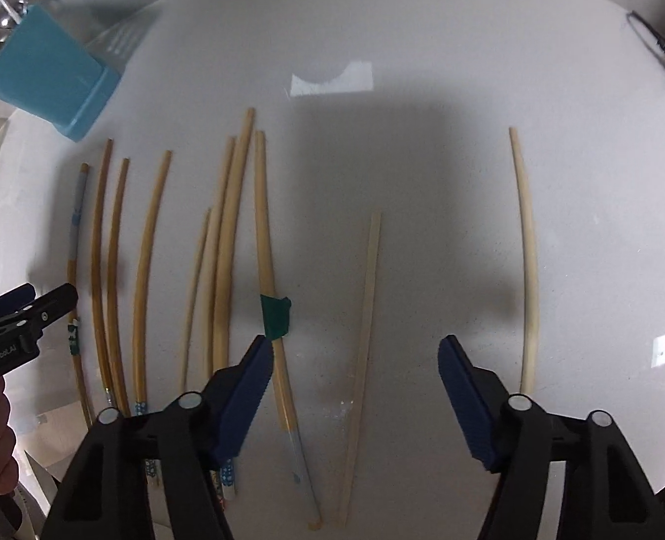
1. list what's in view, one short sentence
Several thin wooden sticks on a white surface, a blue cup-like container, black gripper fingers, and part of a hand at the left edge.
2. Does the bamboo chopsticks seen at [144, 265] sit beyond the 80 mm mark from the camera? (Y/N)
Y.
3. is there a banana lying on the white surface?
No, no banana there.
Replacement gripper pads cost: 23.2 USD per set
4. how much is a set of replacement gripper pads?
A set of replacement gripper pads costs 23.2 USD.
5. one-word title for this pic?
Sticks
